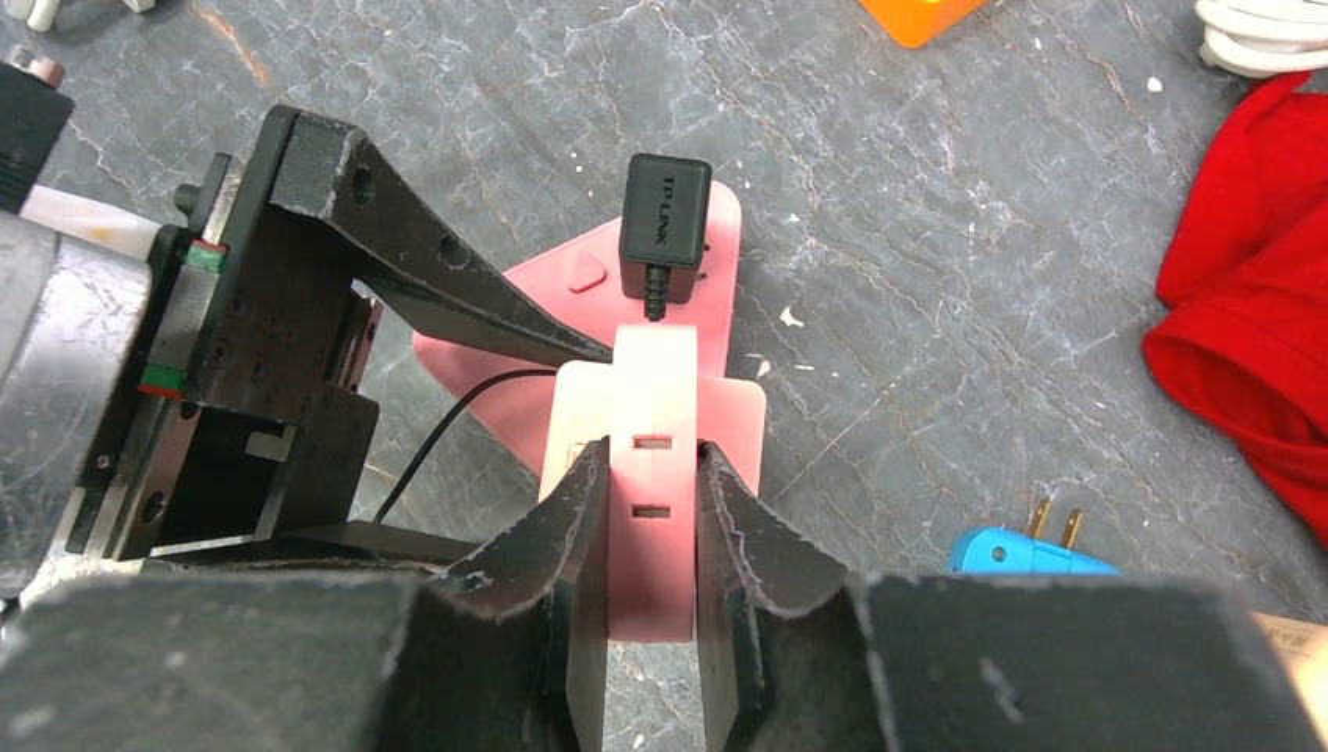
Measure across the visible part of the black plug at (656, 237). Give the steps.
True size ≈ 2.5 cm
Opposite edges: (620, 234), (704, 242)
Apparent size = √((704 - 620)² + (242 - 234)²) = 84 px
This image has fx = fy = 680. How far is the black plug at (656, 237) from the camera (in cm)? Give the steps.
Depth = focal length × true size / apparent size = 680 × 2.5 / 84 = 20.2 cm
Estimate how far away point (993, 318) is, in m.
0.291
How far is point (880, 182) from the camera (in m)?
0.304
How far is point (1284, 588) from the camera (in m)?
0.267
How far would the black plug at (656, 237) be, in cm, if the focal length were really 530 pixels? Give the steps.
Depth = focal length × true size / apparent size = 530 × 2.5 / 84 = 15.8 cm
